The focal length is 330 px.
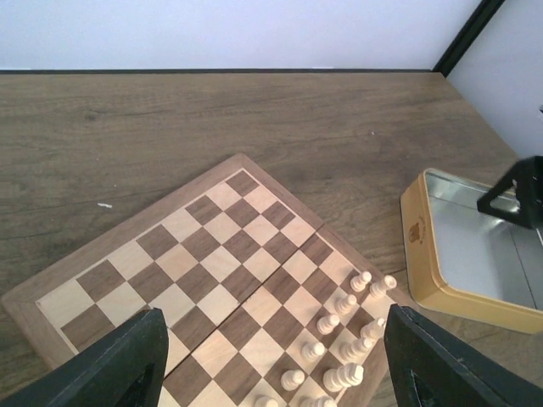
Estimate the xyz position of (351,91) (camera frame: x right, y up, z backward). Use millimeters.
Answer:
(145, 216, -625)

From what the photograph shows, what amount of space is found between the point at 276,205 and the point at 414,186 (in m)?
0.20

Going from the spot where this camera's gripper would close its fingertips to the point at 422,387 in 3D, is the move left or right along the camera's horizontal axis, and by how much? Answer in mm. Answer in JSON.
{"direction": "right", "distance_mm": 34}

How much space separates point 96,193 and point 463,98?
739 mm

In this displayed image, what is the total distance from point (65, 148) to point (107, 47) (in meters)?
0.20

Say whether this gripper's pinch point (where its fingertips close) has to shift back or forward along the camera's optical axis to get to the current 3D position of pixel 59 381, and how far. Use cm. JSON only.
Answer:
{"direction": "back", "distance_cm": 3.9}

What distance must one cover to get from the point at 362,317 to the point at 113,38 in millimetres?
513

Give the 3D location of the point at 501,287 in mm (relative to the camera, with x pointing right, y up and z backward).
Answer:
(304, -109, -441)

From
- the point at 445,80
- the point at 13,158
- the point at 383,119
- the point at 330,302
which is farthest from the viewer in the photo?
the point at 445,80

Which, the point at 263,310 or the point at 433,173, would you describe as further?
the point at 433,173

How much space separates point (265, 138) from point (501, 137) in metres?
0.56

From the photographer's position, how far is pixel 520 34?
657 millimetres

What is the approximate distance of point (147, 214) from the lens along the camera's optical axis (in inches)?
13.76

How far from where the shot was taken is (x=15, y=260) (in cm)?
31.4

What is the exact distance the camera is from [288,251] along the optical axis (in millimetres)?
364

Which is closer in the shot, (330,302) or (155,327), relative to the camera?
(155,327)

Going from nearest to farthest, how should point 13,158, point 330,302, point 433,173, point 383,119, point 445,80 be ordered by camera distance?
1. point 330,302
2. point 13,158
3. point 433,173
4. point 383,119
5. point 445,80

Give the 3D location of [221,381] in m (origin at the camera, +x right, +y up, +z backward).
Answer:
(-0.045, -0.147, -0.276)

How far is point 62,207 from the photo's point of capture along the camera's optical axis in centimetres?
35.6

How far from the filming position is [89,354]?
66 millimetres

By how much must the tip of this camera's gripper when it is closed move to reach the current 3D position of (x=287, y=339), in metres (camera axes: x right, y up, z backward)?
(0.011, -0.090, -0.215)

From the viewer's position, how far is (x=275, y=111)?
53.7 cm

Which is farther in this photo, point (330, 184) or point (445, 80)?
point (445, 80)

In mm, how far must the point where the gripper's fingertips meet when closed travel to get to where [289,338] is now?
234

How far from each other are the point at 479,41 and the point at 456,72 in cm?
7.8

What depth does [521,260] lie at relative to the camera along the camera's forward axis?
0.47 meters

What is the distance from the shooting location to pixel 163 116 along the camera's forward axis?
18.50 inches
